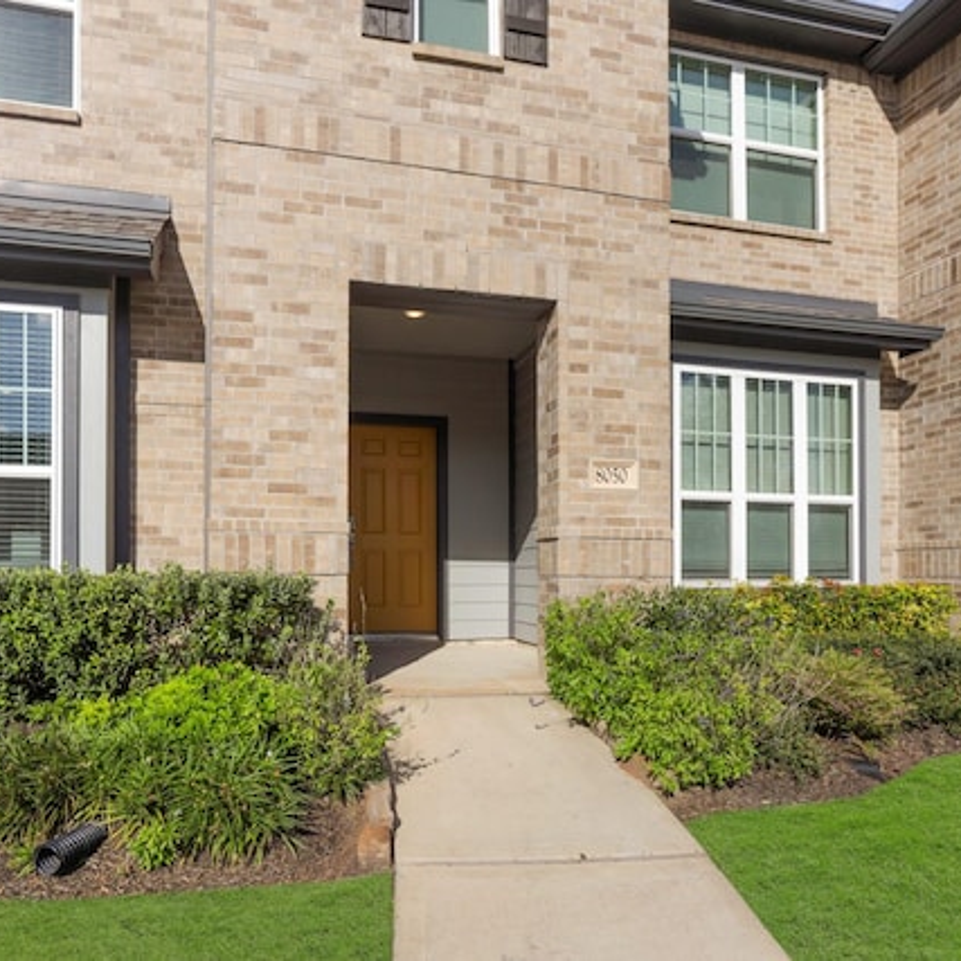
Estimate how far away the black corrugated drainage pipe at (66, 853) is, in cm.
411.7
